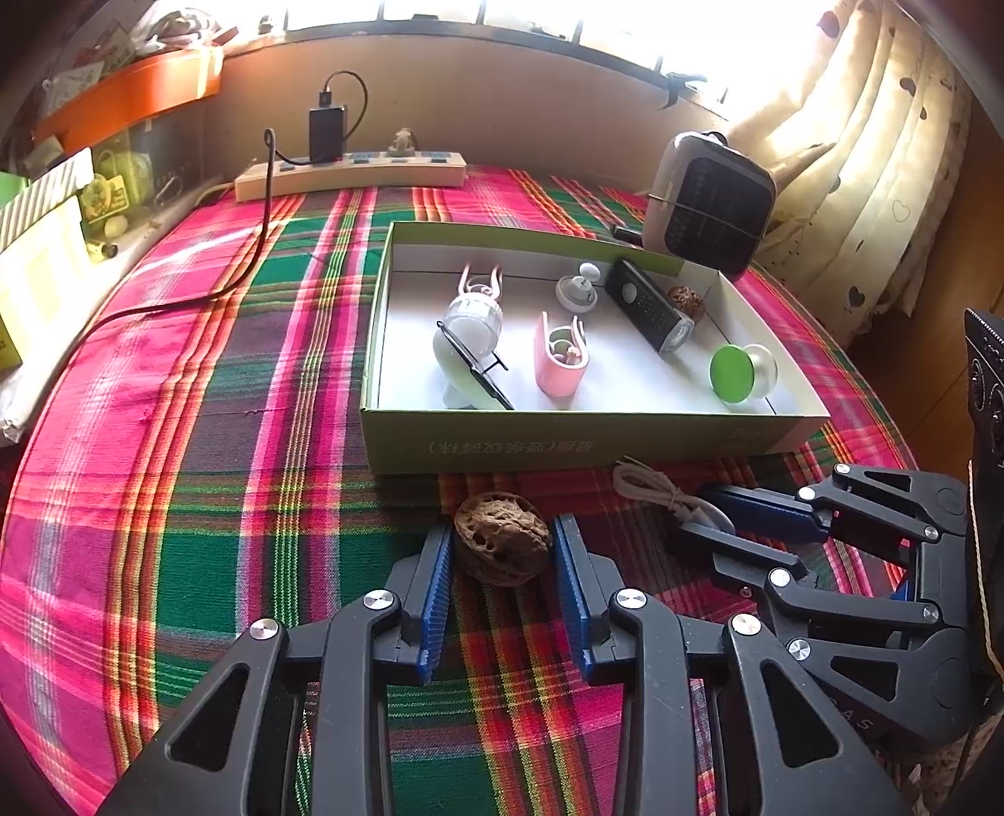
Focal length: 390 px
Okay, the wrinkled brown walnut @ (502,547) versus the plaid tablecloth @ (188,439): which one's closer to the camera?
The wrinkled brown walnut is the nearer one.
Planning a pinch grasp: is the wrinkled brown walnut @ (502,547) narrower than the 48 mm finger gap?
yes
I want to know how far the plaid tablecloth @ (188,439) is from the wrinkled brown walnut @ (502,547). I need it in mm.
Best guess: 140 mm.
